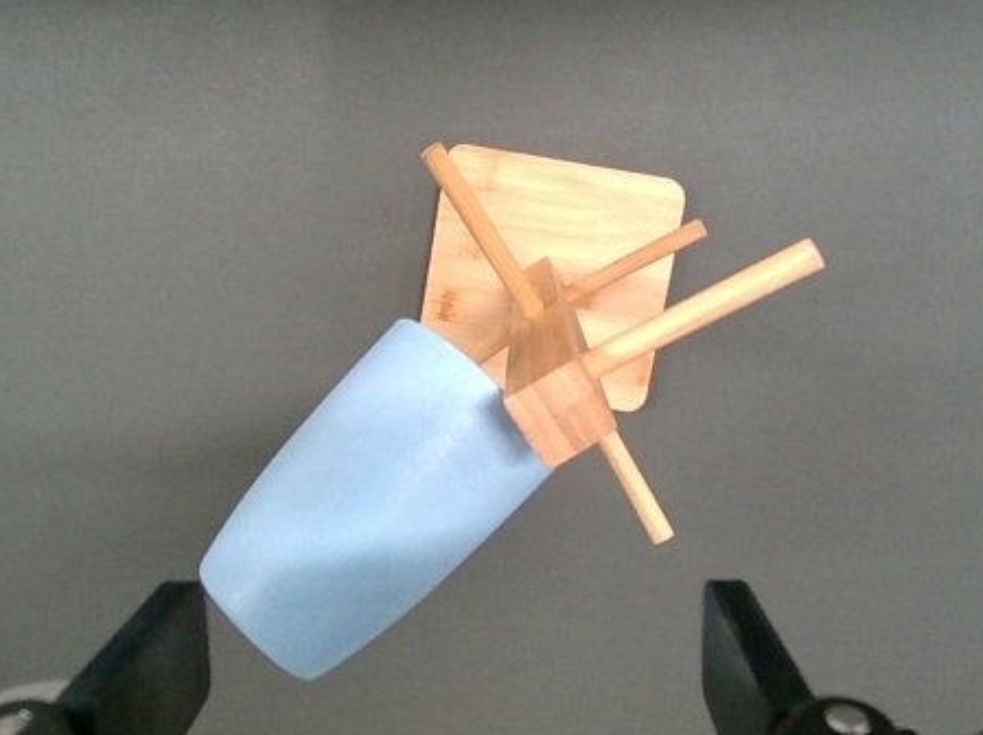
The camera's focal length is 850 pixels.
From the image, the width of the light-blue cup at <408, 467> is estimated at 3 inches.
